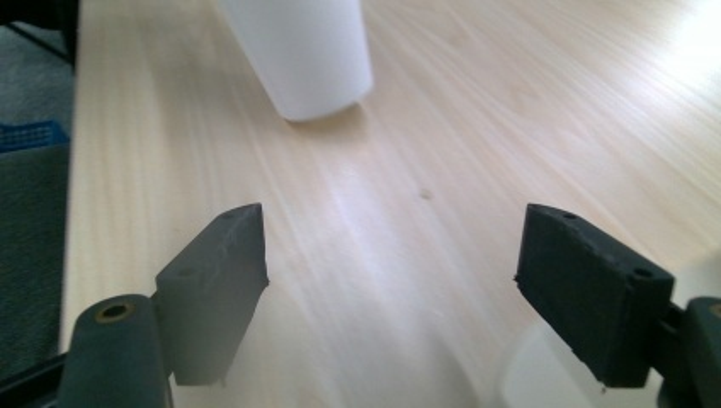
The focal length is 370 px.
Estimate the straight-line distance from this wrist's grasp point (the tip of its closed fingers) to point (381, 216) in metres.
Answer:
0.059

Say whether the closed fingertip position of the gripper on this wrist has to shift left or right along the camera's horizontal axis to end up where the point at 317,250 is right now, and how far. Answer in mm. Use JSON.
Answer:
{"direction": "left", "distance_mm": 27}

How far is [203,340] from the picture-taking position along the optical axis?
0.067m

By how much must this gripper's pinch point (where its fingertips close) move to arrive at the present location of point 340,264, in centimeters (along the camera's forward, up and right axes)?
(4.1, -1.9, -1.7)

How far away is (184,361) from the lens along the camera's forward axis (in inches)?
2.63

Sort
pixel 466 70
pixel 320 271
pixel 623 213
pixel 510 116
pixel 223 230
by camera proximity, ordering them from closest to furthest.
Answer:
pixel 223 230, pixel 320 271, pixel 623 213, pixel 510 116, pixel 466 70

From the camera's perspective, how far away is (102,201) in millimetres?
159

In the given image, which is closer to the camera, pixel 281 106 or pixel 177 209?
pixel 177 209

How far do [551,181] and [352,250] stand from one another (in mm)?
113

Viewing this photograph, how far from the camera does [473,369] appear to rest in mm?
132

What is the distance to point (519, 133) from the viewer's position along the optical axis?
214 millimetres

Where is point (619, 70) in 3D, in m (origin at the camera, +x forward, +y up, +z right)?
(0.263, 0.096, 0.187)

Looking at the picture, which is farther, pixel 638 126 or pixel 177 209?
pixel 638 126

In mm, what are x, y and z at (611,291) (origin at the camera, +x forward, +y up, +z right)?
(70, -17, 48)

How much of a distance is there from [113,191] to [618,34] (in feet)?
1.218

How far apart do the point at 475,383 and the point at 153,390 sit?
11.3 centimetres

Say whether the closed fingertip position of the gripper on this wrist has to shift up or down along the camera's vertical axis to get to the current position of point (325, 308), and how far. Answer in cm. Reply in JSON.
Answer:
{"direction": "down", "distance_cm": 3.3}

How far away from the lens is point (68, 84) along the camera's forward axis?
1.274 metres

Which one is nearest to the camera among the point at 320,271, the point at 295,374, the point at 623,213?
the point at 295,374

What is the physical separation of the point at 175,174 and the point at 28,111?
1.422m

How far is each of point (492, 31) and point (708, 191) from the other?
0.179 metres

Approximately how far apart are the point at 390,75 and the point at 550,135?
0.346 ft

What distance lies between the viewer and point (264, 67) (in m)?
0.183

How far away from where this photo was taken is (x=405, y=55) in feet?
0.854

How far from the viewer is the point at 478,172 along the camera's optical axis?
194 millimetres

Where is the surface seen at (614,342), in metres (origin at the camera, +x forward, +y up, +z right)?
(0.069, -0.026, 0.048)

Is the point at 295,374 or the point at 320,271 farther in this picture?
the point at 320,271
